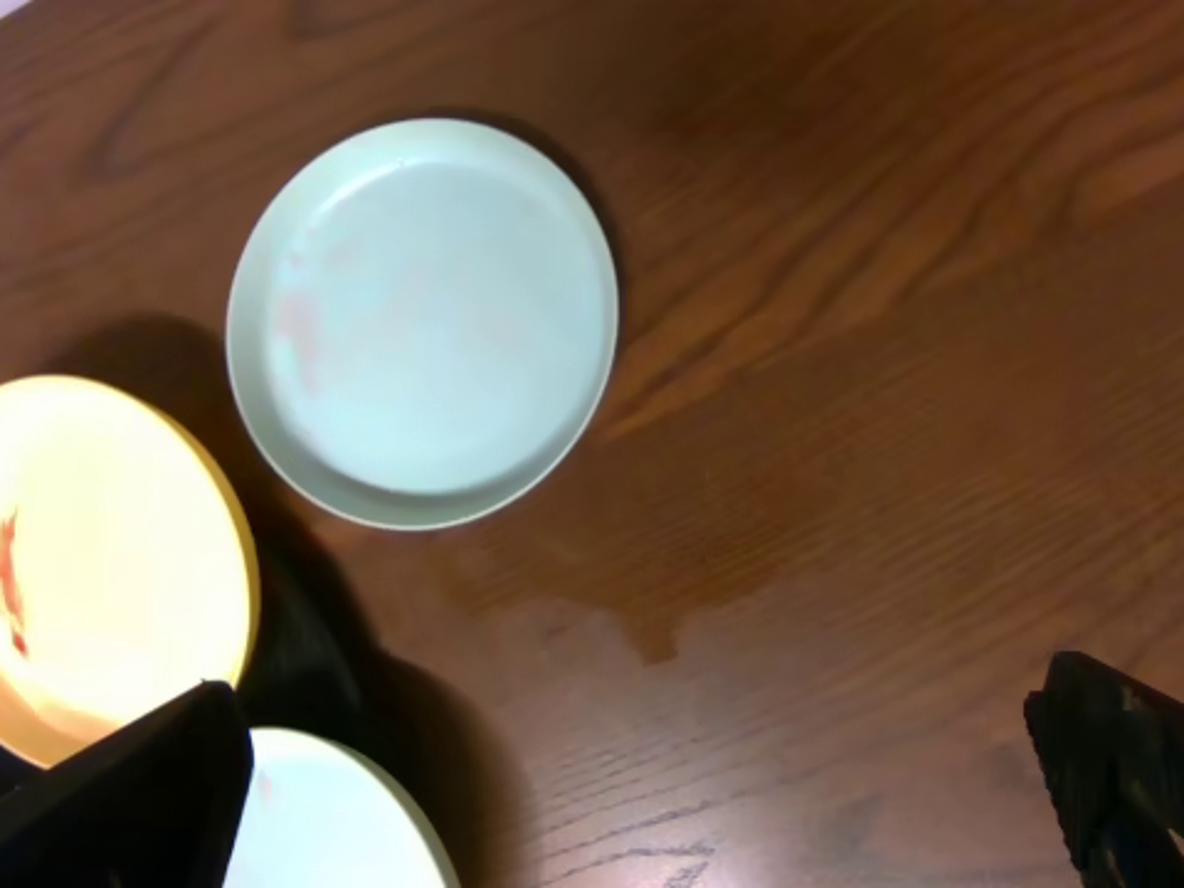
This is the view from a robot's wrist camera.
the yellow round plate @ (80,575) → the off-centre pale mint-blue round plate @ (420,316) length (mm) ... 210
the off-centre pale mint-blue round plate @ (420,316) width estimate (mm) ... 187
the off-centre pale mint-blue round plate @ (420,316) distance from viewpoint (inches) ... 14.6
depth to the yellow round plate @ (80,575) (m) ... 0.386
